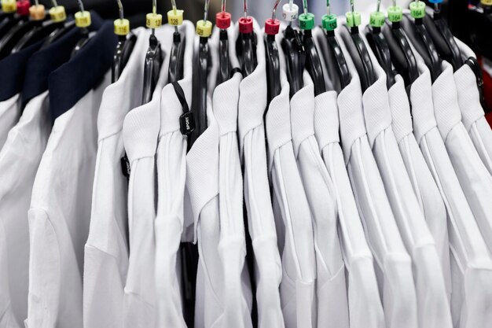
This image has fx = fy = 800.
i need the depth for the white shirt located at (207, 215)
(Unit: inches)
32.2 inches.
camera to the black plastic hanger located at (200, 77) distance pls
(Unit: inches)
35.3 inches.
